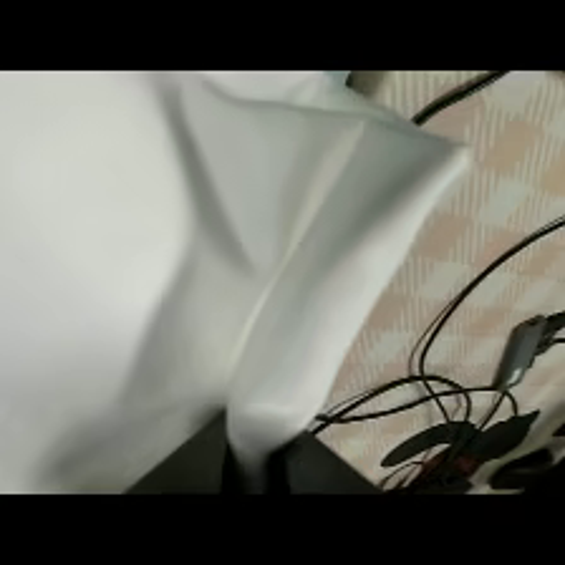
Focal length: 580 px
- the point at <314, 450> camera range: 15.7 cm
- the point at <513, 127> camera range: 38.7 cm
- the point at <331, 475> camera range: 14.1 cm
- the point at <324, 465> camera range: 14.8 cm
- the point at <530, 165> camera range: 42.3 cm
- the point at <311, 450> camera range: 15.7 cm
